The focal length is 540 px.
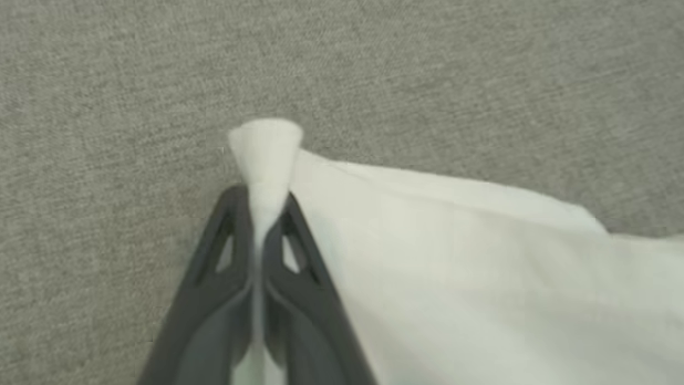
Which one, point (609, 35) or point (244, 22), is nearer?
point (244, 22)

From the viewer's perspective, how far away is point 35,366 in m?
0.108

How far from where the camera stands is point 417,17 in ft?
0.518

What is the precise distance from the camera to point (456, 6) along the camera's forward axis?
0.162m

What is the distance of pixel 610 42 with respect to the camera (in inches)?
6.69

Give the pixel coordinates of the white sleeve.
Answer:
(529, 367)

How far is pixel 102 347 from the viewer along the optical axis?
0.112 m

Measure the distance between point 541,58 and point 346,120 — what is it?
6.1 cm

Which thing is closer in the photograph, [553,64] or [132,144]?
[132,144]

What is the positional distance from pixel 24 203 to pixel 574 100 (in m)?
0.147

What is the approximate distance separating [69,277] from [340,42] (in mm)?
93

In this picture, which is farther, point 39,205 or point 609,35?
point 609,35

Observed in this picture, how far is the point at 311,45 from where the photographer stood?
0.483ft

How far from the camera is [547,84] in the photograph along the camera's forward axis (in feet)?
0.525

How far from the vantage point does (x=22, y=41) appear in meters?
0.129

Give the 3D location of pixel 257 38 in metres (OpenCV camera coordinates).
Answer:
(-0.023, -0.042, 0.144)

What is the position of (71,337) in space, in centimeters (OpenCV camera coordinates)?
(-5.9, 3.2, 11.1)

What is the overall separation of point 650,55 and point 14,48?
180mm
